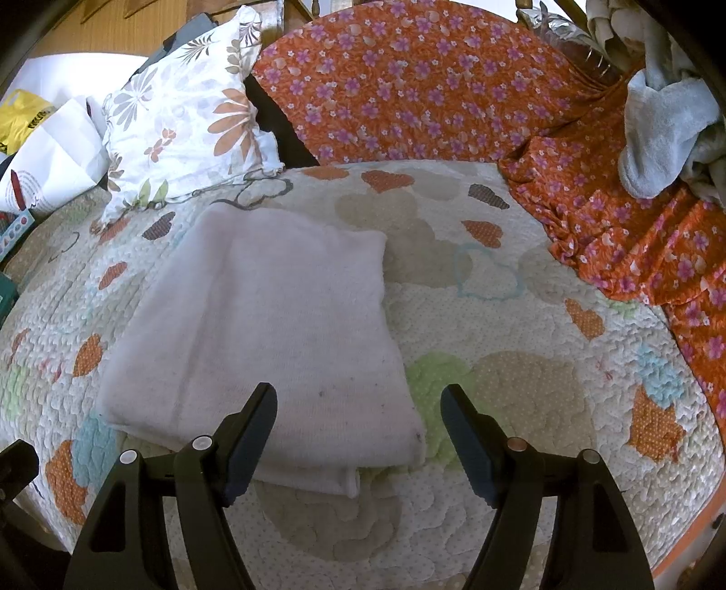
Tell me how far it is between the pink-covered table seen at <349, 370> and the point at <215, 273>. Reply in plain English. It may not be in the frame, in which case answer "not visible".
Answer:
not visible
How far is the heart-patterned quilt seen at <499, 363> from the point at <505, 329>? Reply in plain English. It may not be in the frame, in which case answer "not visible".
Answer:
They're about 1.6 inches apart.
Give the depth of the point at <398, 225> relative to the camera. Reply in plain English.
Answer:
It's 13.2 inches away.
Looking at this photo, what's the depth of the point at <533, 215>? Reply in plain English.
Answer:
I'd estimate 14.6 inches.
